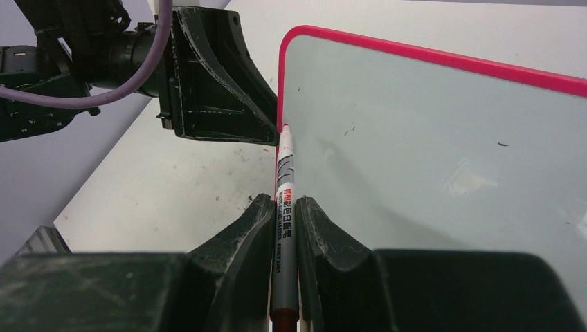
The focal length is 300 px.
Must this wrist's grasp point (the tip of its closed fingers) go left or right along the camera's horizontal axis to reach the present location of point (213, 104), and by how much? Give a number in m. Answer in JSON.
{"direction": "left", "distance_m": 0.061}

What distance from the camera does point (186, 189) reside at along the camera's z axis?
52.0cm

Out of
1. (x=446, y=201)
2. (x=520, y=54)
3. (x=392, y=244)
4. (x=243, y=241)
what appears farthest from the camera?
(x=520, y=54)

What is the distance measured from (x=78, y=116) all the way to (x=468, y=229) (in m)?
0.73

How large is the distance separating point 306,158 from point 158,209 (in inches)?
15.14

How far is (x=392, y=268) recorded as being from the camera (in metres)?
0.03

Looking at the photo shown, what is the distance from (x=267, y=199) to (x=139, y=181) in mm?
534

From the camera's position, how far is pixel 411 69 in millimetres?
165

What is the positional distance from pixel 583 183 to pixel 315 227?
0.405ft

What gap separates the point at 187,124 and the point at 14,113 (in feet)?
0.45

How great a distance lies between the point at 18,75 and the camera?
229 mm

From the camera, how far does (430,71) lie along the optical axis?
0.16 metres

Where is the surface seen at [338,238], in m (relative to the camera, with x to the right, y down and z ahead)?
(0.014, 0.022, 0.089)

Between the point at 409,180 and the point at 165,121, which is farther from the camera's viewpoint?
the point at 165,121

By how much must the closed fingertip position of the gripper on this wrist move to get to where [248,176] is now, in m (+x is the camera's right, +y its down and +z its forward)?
(-0.065, -0.002, 0.329)

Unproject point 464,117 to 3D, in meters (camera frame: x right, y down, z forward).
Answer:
(0.089, -0.025, 0.154)

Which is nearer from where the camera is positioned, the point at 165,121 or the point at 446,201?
the point at 446,201

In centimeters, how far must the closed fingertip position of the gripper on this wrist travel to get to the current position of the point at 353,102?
8.8

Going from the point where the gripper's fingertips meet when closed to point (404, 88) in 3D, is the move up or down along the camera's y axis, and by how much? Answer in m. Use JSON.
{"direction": "up", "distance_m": 0.062}

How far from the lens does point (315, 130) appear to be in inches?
8.96

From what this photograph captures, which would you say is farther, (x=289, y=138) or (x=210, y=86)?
(x=210, y=86)

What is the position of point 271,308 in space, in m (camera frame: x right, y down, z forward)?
(-0.006, 0.047, 0.097)

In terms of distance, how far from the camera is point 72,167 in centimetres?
65.0

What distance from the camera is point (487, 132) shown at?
14.8 centimetres

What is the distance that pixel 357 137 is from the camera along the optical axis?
0.663ft

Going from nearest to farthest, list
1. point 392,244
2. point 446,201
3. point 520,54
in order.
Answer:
1. point 446,201
2. point 392,244
3. point 520,54

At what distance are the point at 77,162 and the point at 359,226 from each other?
677 millimetres
